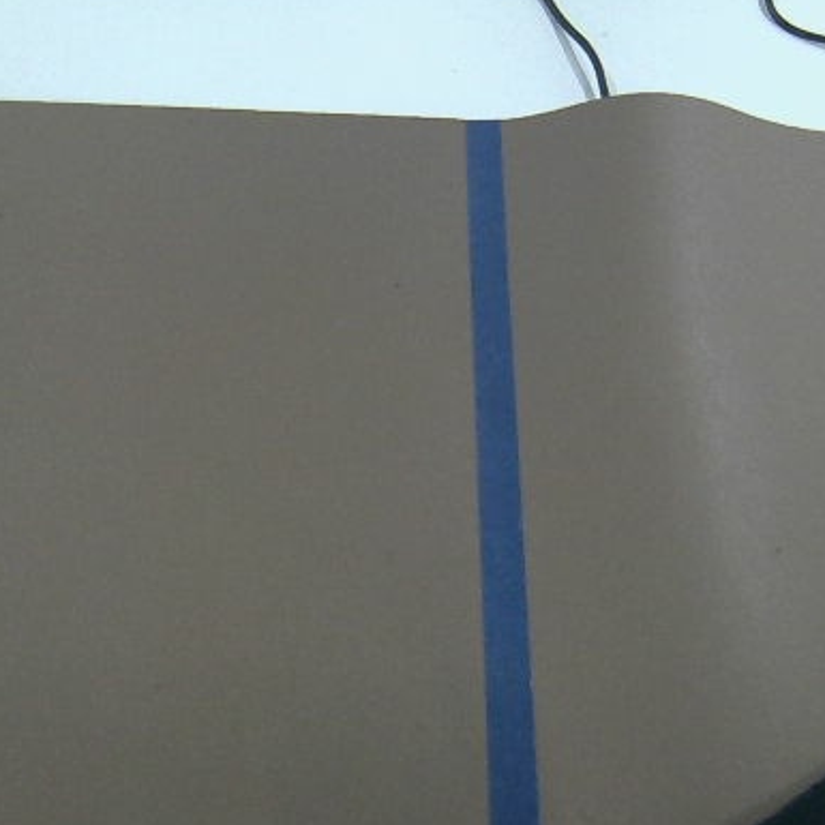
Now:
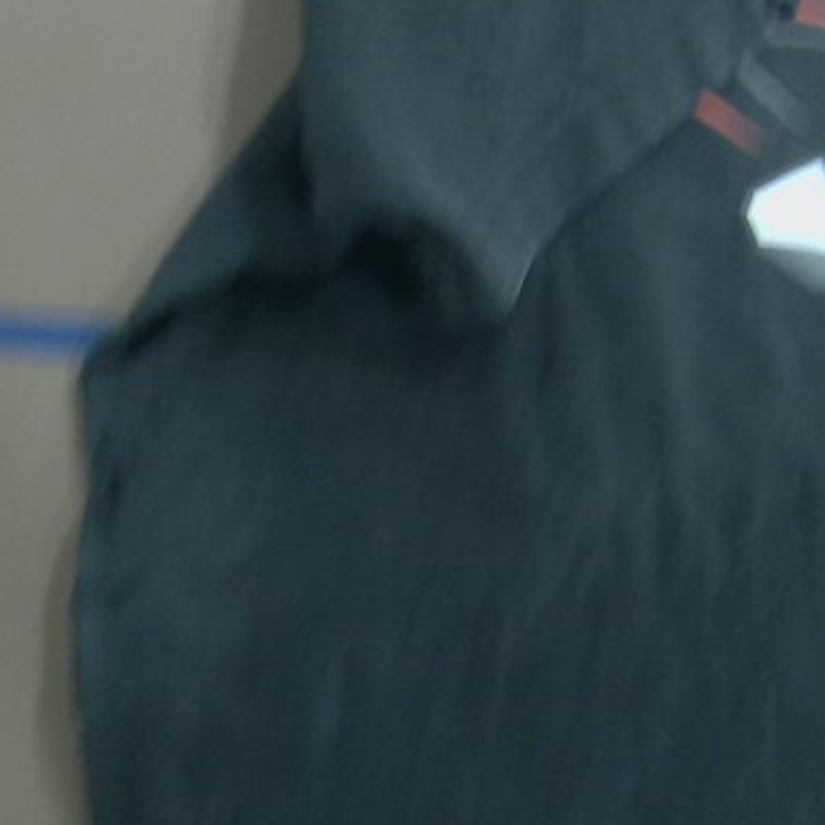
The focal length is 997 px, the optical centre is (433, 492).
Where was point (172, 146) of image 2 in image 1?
out of view
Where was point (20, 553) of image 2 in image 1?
out of view
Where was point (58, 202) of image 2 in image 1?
out of view
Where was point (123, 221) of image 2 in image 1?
out of view
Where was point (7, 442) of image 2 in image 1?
out of view
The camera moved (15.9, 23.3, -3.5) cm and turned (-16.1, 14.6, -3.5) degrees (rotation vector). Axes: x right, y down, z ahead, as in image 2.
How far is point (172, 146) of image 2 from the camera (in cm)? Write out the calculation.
Match in image 1: out of view, so can't triangulate
Depth ≈ 26.3 cm
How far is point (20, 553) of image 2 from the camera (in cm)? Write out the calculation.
Match in image 1: out of view, so can't triangulate
Depth ≈ 23.3 cm
